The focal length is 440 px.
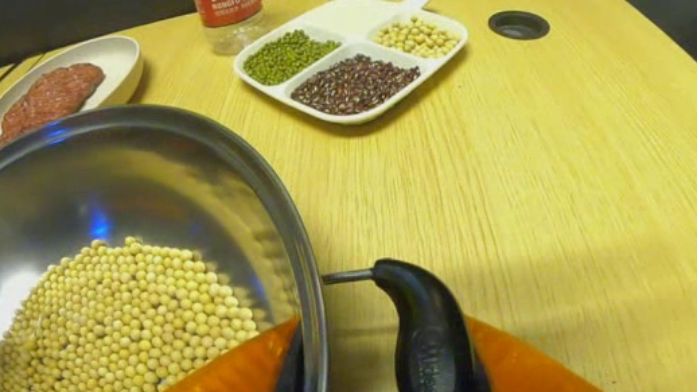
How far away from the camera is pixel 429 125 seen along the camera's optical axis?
26.0cm

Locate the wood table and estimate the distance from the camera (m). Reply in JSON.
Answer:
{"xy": [611, 191], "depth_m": 0.198}

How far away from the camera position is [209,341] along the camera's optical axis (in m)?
0.19

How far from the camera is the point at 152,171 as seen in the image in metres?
0.21

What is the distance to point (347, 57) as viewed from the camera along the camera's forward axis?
1.037 ft

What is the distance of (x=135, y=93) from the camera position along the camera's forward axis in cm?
36.7

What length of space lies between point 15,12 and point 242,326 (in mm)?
613

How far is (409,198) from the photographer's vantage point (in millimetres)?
225

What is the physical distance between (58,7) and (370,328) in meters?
0.60

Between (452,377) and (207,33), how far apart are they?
0.38 m

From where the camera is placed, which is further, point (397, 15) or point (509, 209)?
point (397, 15)

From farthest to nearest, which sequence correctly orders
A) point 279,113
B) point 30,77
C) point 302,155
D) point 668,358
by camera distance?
point 30,77
point 279,113
point 302,155
point 668,358

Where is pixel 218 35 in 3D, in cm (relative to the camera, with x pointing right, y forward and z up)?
(-12.2, 36.0, 16.4)

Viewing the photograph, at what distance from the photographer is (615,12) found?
1.053 ft

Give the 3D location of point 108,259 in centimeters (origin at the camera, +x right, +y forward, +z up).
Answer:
(-14.0, 22.3, -4.6)

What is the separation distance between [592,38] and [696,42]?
0.28m

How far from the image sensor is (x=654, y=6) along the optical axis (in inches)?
15.64

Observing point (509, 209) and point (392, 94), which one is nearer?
point (509, 209)
